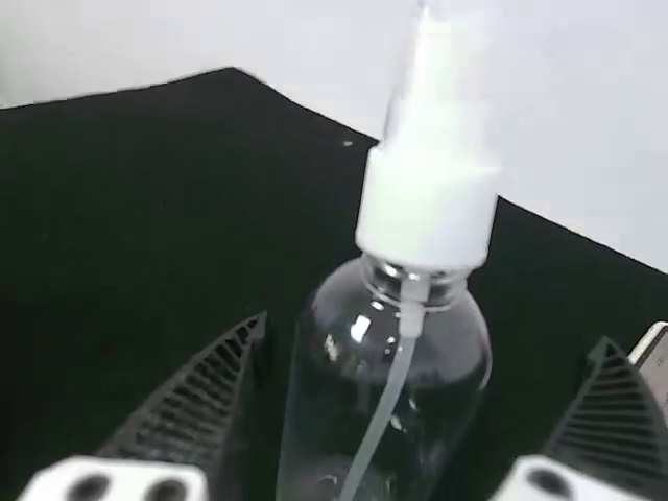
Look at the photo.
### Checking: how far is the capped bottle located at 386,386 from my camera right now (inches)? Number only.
3

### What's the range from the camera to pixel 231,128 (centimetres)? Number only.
36

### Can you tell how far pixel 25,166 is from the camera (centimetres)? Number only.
29

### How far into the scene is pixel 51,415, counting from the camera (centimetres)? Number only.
16

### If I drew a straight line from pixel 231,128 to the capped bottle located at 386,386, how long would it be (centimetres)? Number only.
30

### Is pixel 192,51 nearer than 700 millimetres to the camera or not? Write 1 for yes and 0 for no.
1

